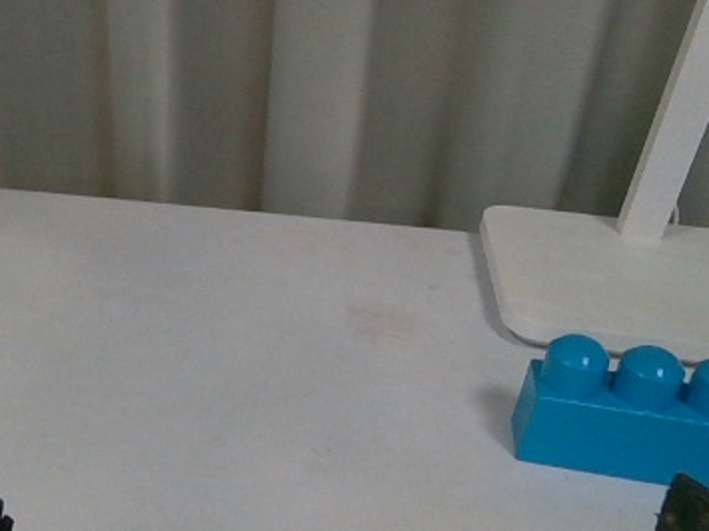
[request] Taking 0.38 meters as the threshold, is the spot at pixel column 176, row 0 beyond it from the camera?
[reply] Yep.
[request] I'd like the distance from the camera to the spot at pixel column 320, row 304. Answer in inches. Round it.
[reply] About 20 inches from the camera.
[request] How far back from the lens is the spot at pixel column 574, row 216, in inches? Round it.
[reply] Close to 25 inches.
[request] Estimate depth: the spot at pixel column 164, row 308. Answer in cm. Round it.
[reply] Its depth is about 49 centimeters.
